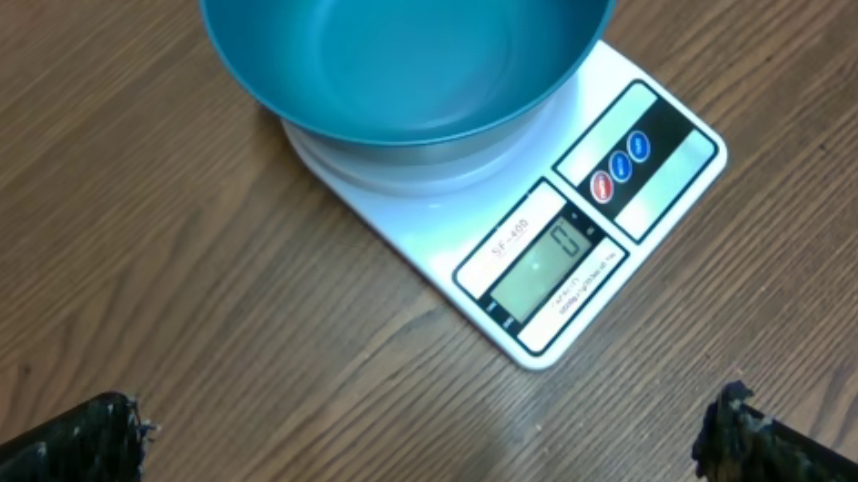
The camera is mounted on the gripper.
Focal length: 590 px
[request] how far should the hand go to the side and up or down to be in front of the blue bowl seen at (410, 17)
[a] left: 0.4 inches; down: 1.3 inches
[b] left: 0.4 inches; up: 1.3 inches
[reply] b
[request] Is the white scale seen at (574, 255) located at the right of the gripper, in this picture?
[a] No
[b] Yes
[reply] b
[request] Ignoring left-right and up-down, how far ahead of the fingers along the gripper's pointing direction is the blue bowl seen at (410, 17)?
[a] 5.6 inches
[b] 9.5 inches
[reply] b
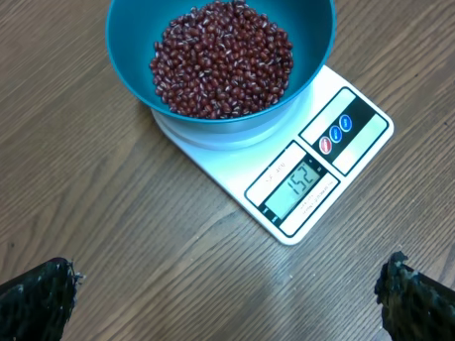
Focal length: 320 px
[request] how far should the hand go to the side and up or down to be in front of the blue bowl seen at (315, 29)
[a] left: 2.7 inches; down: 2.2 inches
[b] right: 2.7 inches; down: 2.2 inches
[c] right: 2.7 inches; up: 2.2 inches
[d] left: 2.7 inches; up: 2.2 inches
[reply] c
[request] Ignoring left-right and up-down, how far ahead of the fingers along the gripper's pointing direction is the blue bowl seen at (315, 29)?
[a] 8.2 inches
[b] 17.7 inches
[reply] a
